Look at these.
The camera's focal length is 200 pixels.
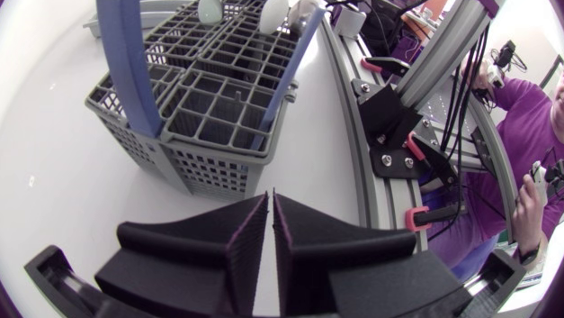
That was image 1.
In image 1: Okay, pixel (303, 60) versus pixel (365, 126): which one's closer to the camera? Pixel (365, 126).
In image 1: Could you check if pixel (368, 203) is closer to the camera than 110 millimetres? Nope.
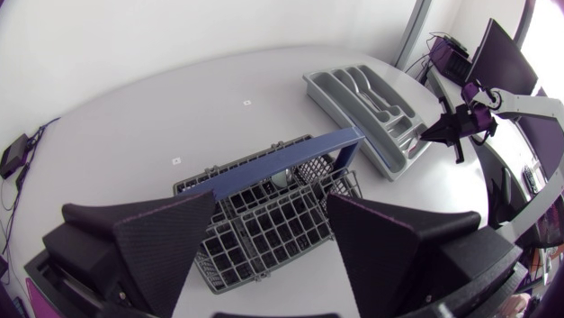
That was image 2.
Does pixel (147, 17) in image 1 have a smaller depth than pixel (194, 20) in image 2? Yep.
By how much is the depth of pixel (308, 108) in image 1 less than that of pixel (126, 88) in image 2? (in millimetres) 203 millimetres.
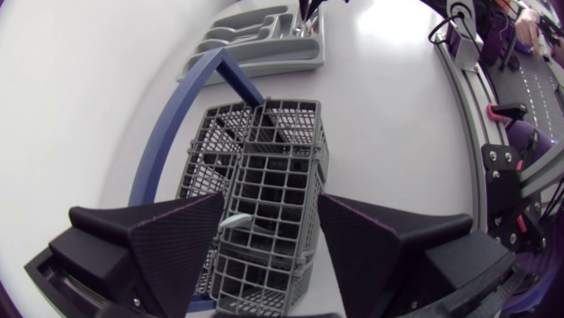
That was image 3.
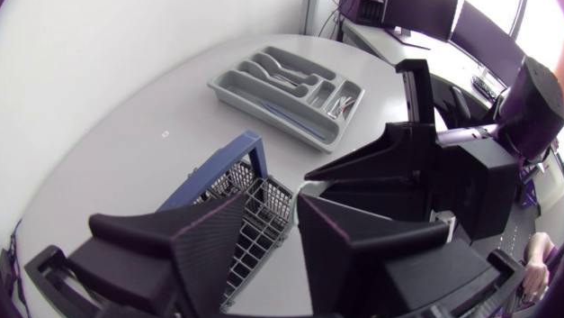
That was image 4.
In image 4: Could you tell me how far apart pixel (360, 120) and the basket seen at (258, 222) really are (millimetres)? 408 millimetres.
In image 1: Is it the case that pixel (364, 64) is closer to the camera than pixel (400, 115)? Nope.
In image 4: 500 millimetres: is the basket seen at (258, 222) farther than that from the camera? Nope.
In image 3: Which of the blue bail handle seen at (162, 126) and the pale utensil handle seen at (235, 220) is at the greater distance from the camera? The pale utensil handle.
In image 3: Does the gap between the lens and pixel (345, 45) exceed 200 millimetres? Yep.
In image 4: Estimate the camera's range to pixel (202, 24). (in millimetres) 614 millimetres.
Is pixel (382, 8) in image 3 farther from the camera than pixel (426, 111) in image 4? Yep.
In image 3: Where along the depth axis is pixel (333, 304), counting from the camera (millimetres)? 214 millimetres.
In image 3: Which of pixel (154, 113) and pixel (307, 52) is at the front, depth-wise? Pixel (307, 52).
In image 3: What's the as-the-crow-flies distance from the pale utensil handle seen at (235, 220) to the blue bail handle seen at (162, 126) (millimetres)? 91 millimetres.
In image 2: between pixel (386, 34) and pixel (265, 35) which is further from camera Pixel (386, 34).
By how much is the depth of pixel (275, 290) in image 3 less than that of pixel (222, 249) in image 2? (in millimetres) 63 millimetres.
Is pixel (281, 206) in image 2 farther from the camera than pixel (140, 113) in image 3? Nope.
